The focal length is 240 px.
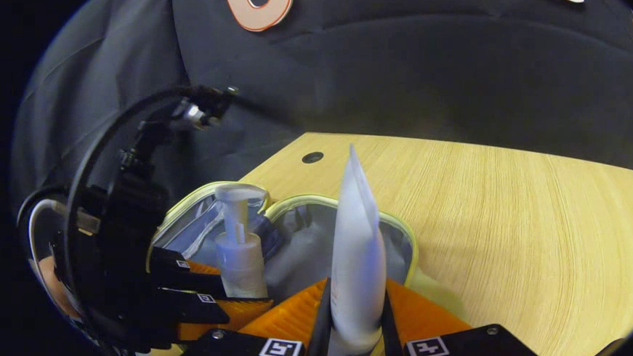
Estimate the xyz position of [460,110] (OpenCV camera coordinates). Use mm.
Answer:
(276, -152, 378)

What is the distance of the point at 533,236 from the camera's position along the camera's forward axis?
209 millimetres

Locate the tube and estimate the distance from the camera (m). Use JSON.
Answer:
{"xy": [356, 259], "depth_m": 0.092}

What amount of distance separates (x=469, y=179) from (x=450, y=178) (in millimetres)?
37

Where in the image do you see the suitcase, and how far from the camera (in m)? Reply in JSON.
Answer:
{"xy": [403, 240], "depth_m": 0.233}

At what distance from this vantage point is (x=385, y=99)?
45.6 cm

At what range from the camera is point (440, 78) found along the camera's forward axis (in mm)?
350

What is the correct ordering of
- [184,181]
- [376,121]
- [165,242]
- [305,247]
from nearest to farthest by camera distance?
[305,247] → [165,242] → [376,121] → [184,181]

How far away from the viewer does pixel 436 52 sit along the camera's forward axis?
0.313 metres

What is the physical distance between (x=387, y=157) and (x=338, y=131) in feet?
0.603

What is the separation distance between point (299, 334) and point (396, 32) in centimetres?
46.5

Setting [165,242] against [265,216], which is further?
[165,242]

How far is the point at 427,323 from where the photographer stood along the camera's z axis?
0.078 meters

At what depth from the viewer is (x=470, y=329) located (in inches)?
2.37

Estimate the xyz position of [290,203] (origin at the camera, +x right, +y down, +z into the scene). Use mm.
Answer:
(-36, 39, 319)

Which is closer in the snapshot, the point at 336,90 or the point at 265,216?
the point at 265,216

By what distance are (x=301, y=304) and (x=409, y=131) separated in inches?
19.01

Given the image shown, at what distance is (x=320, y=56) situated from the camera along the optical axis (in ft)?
1.456

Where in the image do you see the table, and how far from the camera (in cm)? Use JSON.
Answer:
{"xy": [523, 237], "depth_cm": 21.7}

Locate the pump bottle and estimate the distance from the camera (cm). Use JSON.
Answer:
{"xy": [238, 251], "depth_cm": 18.9}

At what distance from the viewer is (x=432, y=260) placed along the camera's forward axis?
0.831 feet
